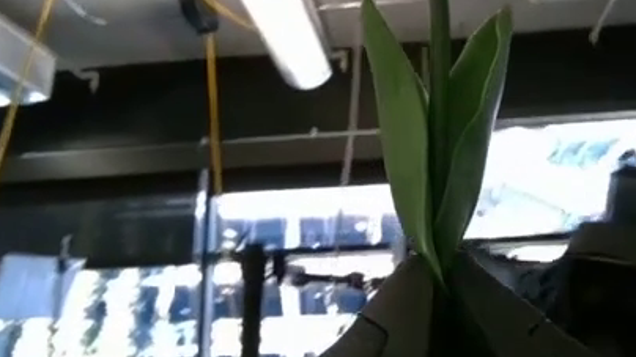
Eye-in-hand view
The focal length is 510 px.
Give the range difference of pixel column 44, row 211 relative to pixel column 430, row 197. -> 3.54 meters.
Distance from camera to pixel column 252, row 320: does it exceed 2.4 meters? Yes or no? -> No.
Less than 2.2 meters from the camera: is that where pixel column 554, row 101 is? Yes or no? -> No.
What depth would a depth sensor at the camera report for pixel column 43, row 84? -> 3.57 meters.
How far do you reckon pixel column 252, row 320 is from pixel column 591, row 27? -> 3.30 meters.
